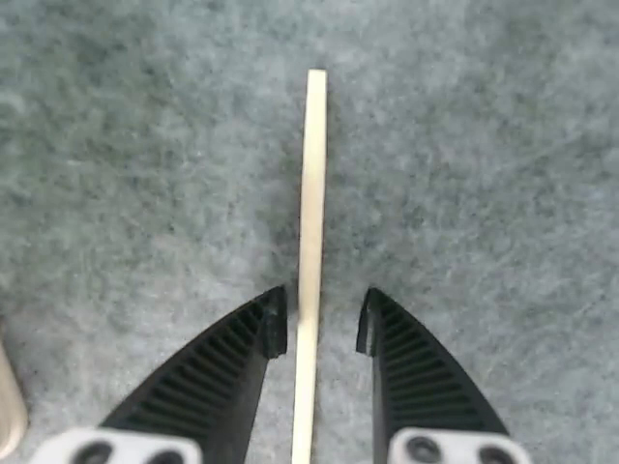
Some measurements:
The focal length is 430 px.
1. nearer the camera? the spot at pixel (509, 234) or the spot at pixel (406, 447)
The spot at pixel (406, 447).
2. please estimate depth for the spot at pixel (508, 200)
(in centimetres)
11.3cm.
3. How far apart are the spot at pixel (509, 234) and the spot at pixel (95, 101) in real space, point to point in centimetres?
11.0cm.
4. Estimate the camera's range to the spot at pixel (66, 139). (in centimetres)
10.9cm.
5. what depth is the spot at pixel (478, 344) at
(in centimetres)
12.6cm.
6. How long would a straight line from the spot at pixel (478, 344) to the spot at pixel (88, 78) be in centimetres?
12.4cm.
7. How far from the camera would you say the spot at pixel (88, 78) is in centimetres?
10.5cm.
